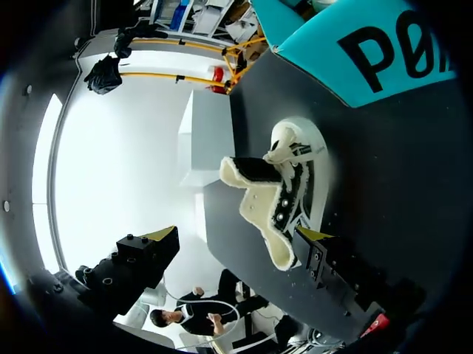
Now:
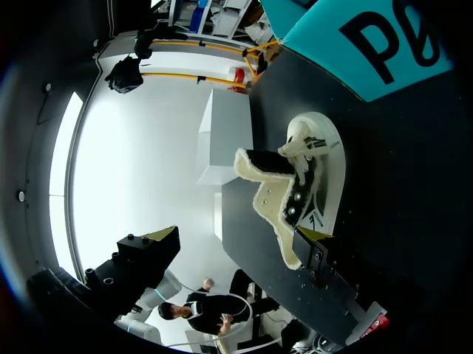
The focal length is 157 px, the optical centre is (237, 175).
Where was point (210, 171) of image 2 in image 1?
[191, 173]
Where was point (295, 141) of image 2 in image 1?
[282, 147]
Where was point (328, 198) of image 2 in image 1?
[314, 202]
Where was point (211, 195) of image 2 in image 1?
[192, 196]
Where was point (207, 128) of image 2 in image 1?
[187, 130]
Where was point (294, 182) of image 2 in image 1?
[281, 189]
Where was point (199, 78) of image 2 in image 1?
[177, 77]
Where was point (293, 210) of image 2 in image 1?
[281, 216]
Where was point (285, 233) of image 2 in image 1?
[273, 237]
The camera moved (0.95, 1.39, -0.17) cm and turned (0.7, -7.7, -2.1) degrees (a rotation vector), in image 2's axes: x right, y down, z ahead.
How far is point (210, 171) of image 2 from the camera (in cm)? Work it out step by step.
Match in image 1: (191, 173)
Lens distortion: small
Without the rotation = (191, 173) rotated by (-0.7, 7.7, 2.1) degrees = (213, 174)
Shift in x = 213 - 210 = 3 px, too small to triangulate
Depth by eye: about 50.4 cm
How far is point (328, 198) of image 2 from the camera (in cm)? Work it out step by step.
Match in image 1: (314, 202)
Lens distortion: too large to triangulate
Depth by eye: about 18.7 cm
